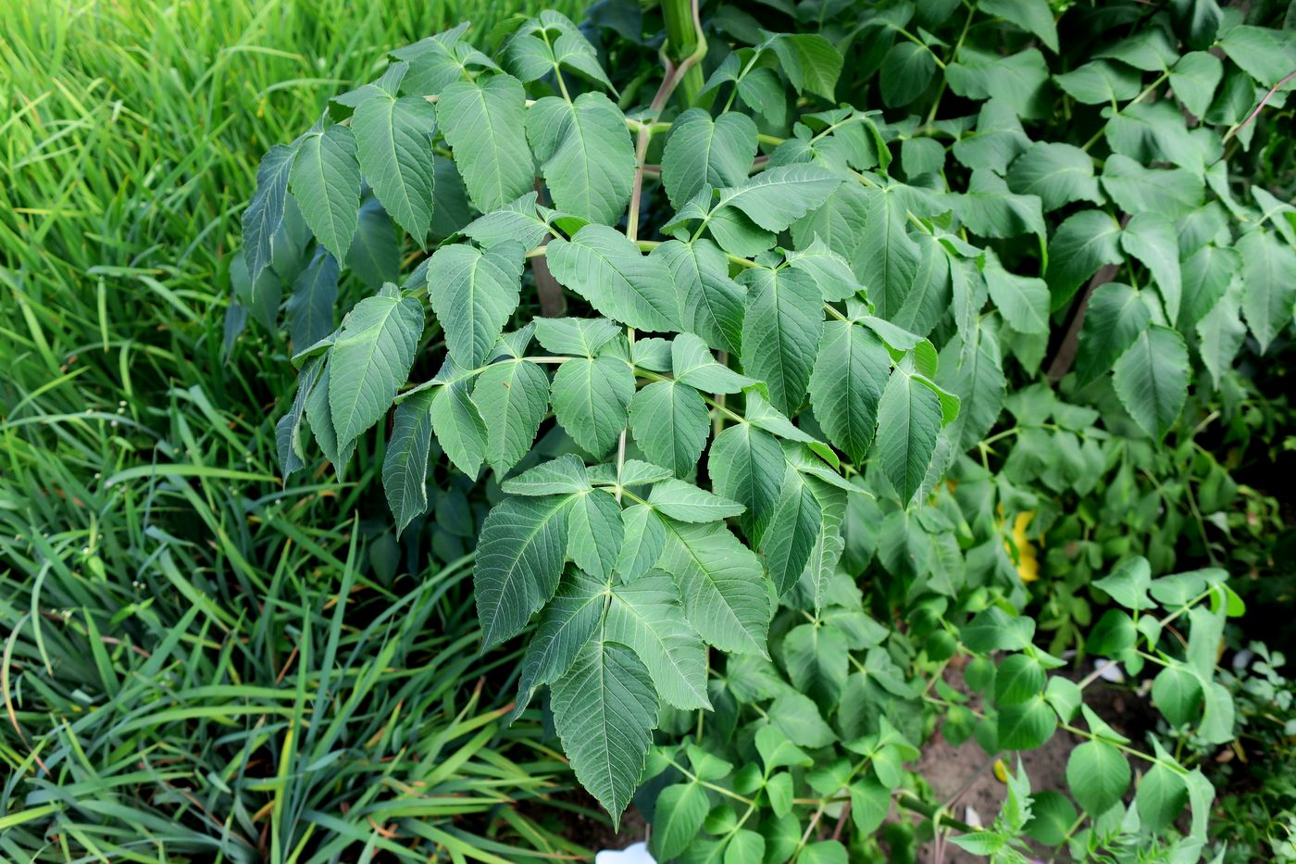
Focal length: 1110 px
In this image, the depth of the point at (612, 283) is roughly 64cm.
Seen from the camera, the green leaflet at (605, 720) lies at a depth of 60cm.
From the viewpoint of this photo, the point at (470, 344) is 62cm away.
The point at (696, 371) appears at a camera distance of 64cm.
The estimated distance from the green leaflet at (605, 720) to the point at (450, 402) is 19cm.
The camera is separated from the point at (450, 402) by 62cm.
Measured in 3D, the distance from the point at (470, 344) to the point at (696, 371) is 13cm.
